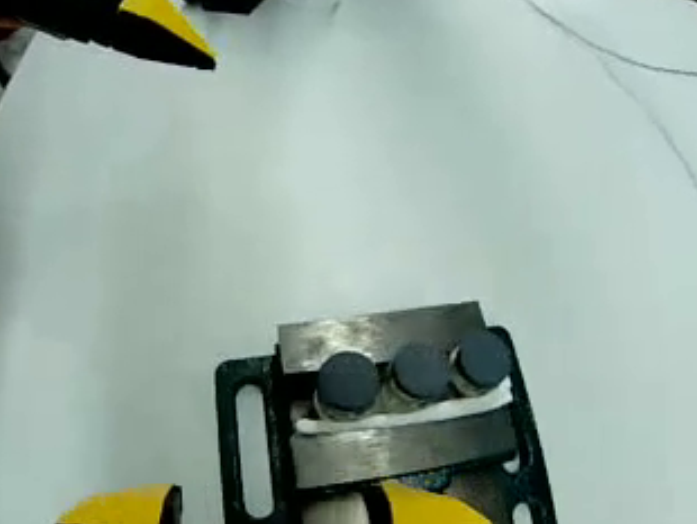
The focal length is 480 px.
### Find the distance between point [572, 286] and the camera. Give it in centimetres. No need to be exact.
24 centimetres

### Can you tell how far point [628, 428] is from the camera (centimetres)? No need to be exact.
20 centimetres

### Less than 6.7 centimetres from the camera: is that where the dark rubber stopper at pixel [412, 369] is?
no

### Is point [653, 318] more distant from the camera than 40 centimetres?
no

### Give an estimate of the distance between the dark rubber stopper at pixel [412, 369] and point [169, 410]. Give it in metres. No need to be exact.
0.11 metres

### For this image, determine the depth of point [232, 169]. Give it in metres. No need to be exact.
0.27 metres

